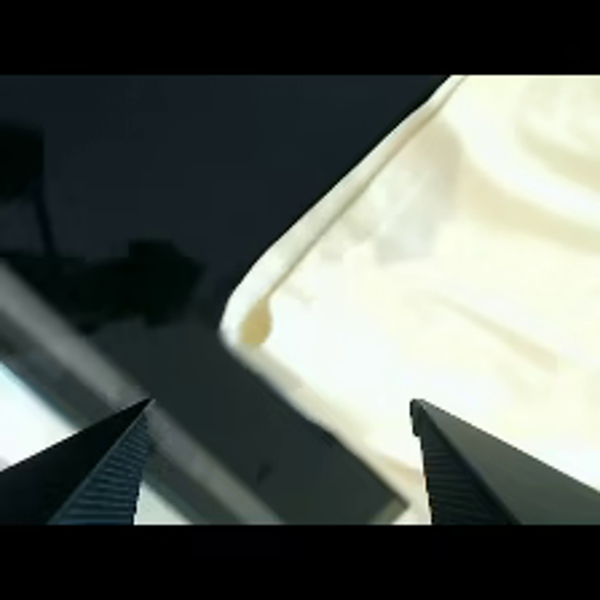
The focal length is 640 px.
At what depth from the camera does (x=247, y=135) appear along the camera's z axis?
0.257 m

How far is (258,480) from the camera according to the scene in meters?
0.293

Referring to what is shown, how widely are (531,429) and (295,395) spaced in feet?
0.449

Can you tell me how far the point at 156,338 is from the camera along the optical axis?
0.263 metres

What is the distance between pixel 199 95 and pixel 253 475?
16.5cm

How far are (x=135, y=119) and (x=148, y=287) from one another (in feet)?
0.213

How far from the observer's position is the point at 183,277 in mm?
261

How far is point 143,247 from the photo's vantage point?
9.96 inches

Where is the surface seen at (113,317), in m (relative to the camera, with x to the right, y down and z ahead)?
(-0.066, 0.003, 0.255)

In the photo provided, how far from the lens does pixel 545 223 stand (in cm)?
31.4

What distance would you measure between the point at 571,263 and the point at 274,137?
168mm

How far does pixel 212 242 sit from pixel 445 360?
126 mm

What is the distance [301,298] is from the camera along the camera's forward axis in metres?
0.276

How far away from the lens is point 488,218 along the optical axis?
0.991ft

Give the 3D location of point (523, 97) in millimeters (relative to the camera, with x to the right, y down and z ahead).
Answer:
(112, -98, 296)

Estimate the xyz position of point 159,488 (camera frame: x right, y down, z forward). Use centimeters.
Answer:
(-5.2, 7.7, 27.7)

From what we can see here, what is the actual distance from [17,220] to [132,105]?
6.0cm

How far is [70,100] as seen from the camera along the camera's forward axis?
23.3 cm
